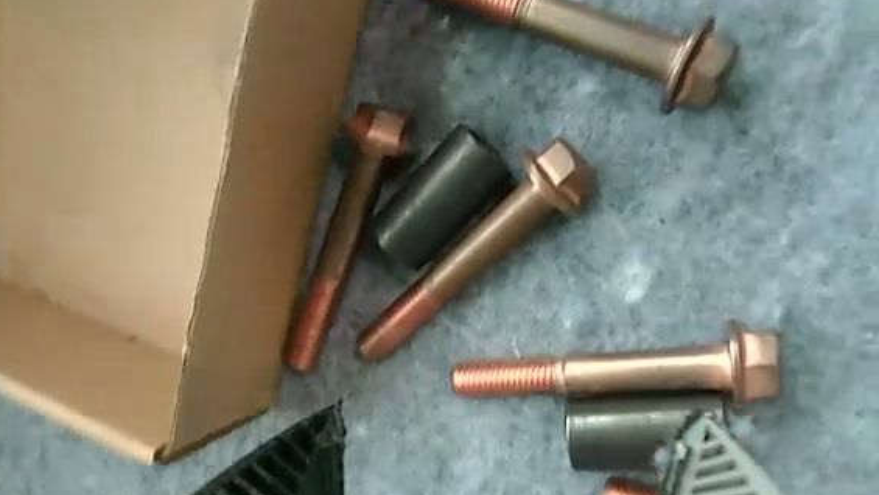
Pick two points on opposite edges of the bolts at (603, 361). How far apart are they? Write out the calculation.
Actual size ≈ 6.3 cm
Edges: (497, 358), (780, 366)
Apparent size = sqrt((780 - 497)^2 + (366 - 358)^2) = 283 px
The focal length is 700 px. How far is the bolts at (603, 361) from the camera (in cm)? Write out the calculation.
Distance = focal length * actual size / apparent size = 700 * 6.3 / 283 = 15.6 cm
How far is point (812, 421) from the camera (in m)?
0.16
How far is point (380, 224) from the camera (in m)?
0.18
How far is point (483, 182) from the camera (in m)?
0.17
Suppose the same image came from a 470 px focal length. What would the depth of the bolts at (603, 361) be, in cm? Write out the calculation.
Distance = focal length * actual size / apparent size = 470 * 6.3 / 283 = 10.5 cm
